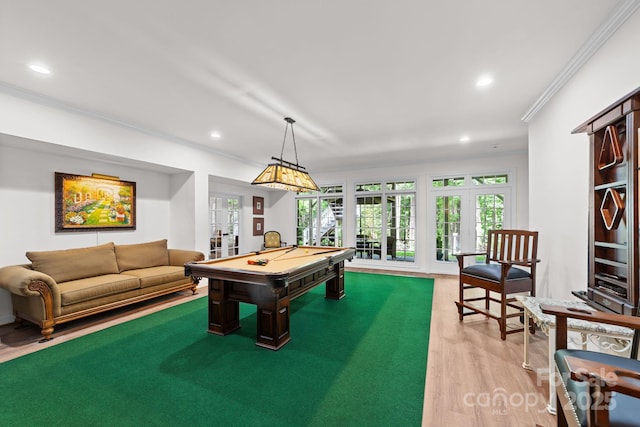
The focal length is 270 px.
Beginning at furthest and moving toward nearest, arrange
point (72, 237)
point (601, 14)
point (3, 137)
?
point (72, 237), point (3, 137), point (601, 14)

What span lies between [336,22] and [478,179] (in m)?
4.98

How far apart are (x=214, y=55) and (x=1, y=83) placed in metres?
2.29

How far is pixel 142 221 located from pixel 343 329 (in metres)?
3.95

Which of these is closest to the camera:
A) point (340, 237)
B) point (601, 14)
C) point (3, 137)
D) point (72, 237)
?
point (601, 14)

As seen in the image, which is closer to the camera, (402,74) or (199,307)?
(402,74)

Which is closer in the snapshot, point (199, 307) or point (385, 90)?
point (385, 90)

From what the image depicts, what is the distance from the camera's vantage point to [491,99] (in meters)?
3.02

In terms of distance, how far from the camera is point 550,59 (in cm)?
228

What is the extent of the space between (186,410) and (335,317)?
6.35 feet

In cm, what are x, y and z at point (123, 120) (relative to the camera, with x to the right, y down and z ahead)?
(-267, -126, 362)

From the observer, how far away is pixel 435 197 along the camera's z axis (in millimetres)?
5969

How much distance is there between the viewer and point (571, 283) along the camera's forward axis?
240cm

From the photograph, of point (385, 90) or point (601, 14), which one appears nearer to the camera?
point (601, 14)

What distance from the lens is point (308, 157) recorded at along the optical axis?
5812 millimetres

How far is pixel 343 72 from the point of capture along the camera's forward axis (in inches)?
98.1

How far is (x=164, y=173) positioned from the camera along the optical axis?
16.3ft

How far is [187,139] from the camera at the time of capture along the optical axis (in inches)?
177

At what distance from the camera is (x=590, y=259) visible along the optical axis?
1825mm

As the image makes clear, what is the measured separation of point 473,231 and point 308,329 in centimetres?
433

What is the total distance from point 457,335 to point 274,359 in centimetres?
195

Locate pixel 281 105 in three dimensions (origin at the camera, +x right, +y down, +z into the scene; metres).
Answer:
(-0.46, -1.29, 3.20)

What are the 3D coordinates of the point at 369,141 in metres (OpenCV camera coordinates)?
(0.87, -1.26, 4.68)
